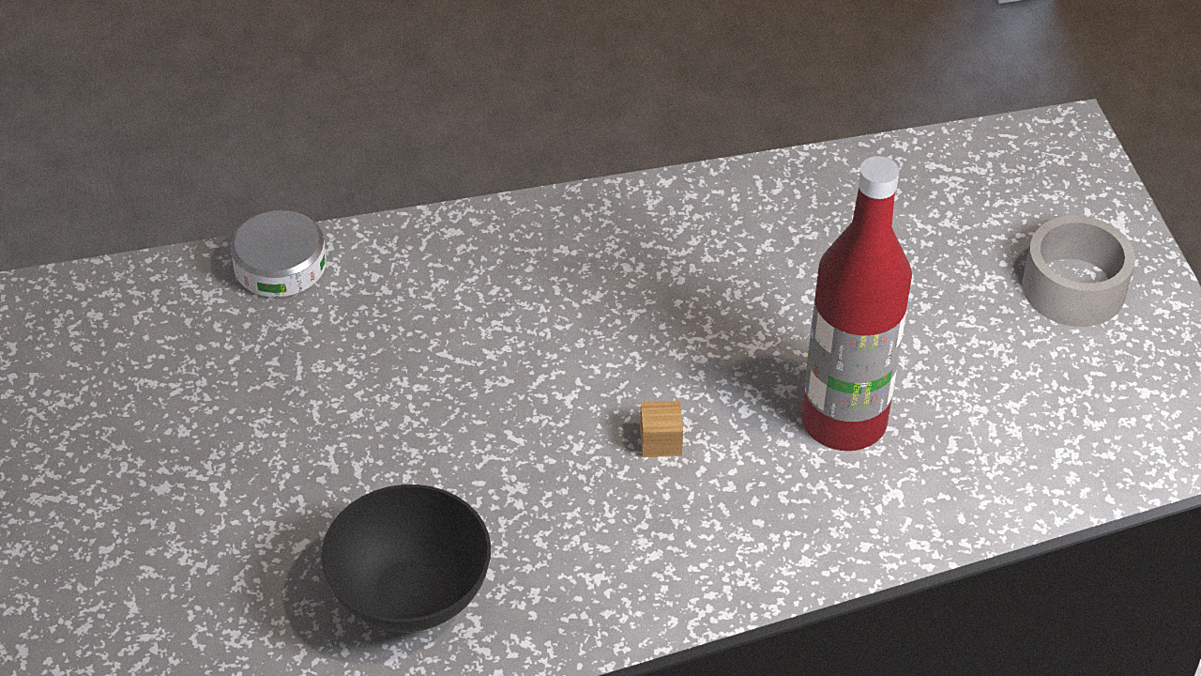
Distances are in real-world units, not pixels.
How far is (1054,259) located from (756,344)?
0.989 ft

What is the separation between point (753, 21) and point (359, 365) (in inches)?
64.62

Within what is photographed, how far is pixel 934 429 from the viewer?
6.366 feet

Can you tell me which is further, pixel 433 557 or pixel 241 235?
pixel 241 235

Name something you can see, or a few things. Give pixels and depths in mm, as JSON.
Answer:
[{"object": "can", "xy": [278, 253], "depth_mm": 2026}, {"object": "bottle", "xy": [858, 320], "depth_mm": 1799}]

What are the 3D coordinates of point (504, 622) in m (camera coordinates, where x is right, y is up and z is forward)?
(-0.078, -0.231, 1.802)

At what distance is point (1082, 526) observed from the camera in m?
1.872

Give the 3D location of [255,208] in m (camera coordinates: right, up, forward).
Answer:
(-0.494, 0.185, 3.190)

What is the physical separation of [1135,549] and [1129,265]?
736mm

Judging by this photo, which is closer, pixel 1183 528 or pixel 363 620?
pixel 1183 528

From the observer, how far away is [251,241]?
2.035m

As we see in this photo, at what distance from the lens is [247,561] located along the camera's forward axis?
1840 millimetres

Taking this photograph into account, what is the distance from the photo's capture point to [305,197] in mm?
3206

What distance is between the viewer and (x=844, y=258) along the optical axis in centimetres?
177.7

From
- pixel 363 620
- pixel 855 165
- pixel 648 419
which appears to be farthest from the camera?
pixel 855 165

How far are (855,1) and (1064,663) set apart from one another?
2.244 m

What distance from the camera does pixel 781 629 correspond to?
1.243m

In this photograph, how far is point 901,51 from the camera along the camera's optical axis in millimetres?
3429
